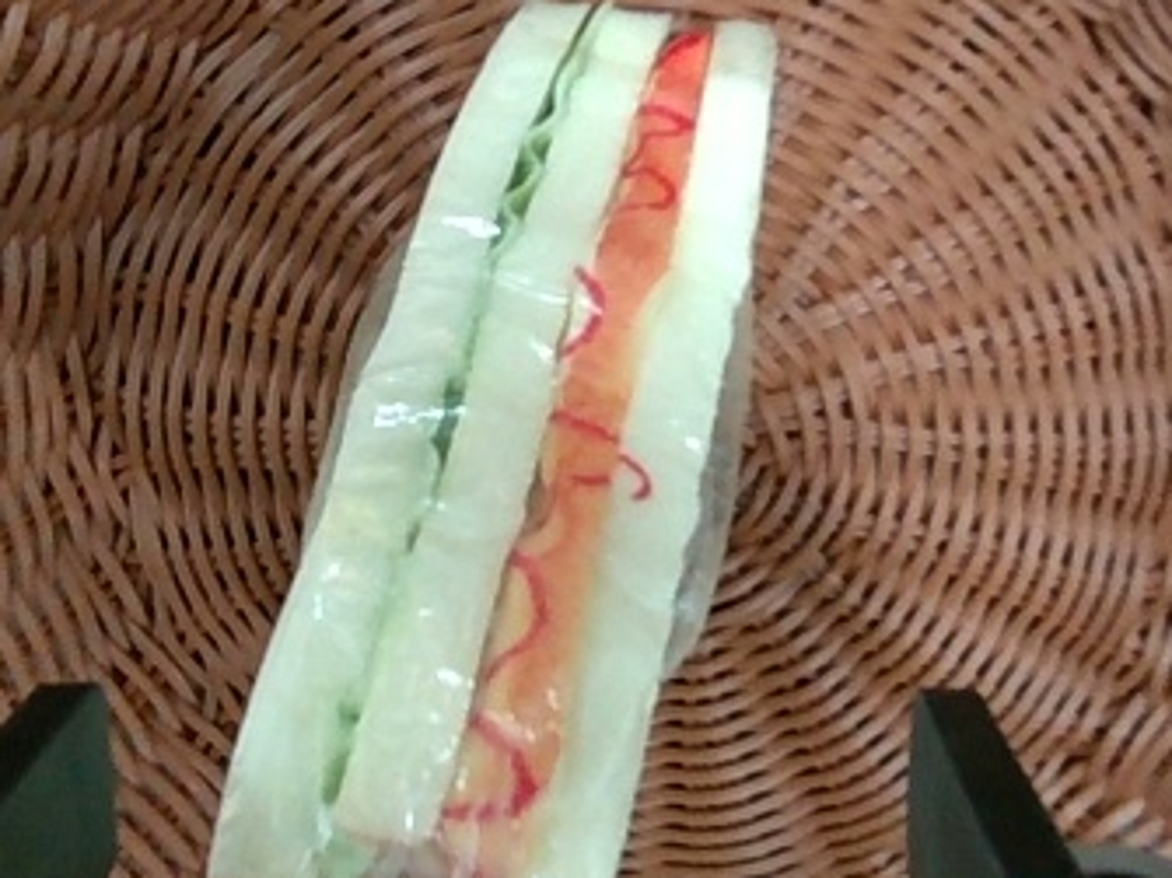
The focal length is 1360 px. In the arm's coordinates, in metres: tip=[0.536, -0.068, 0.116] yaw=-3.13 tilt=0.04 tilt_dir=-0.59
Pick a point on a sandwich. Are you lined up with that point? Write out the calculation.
Sandwich: pixel (530, 508)
Spot straight below the gripper: (521, 709)
Offset right in the picture ≈ 0.000 m
Offset up in the picture ≈ 0.019 m
Picture right, in the arm's axes = (cos(yaw), sin(yaw)) = (cos(-3.13), sin(-3.13)) = (-1.000, -0.012)
Picture up, in the arm's axes = (-sin(yaw), cos(yaw)) = (0.012, -1.000)
Move = offset right * picture right + offset up * picture up = 0.000 * (-1.000, -0.012) + 0.019 * (0.012, -1.000) = (0.000, -0.019) m
New position = tip + move = (0.536, -0.068) + (0.000, -0.019) = (0.536, -0.087) m
Length of the move = sqrt(0.000^2 + (-0.019)^2) = 0.019 m
Lined up (within 0.02 m)? 0.019 < 0.02, so yes
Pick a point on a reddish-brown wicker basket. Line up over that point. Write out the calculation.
Reddish-brown wicker basket: pixel (1135, 330)
Spot straight below the gripper: (521, 709)
Offset right in the picture ≈ 0.108 m
Offset up in the picture ≈ 0.027 m
Picture right, in the arm's axes = (cos(yaw), sin(yaw)) = (cos(-3.13), sin(-3.13)) = (-1.000, -0.012)
Picture up, in the arm's axes = (-sin(yaw), cos(yaw)) = (0.012, -1.000)
Move = offset right * picture right + offset up * picture up = 0.108 * (-1.000, -0.012) + 0.027 * (0.012, -1.000) = (-0.108, -0.028) m
New position = tip + move = (0.536, -0.068) + (-0.108, -0.028) = (0.428, -0.096) m
Length of the move = sqrt((-0.108)^2 + (-0.028)^2) = 0.112 m
Already lined up (within 0.02 m)? 0.112 >= 0.02, so no
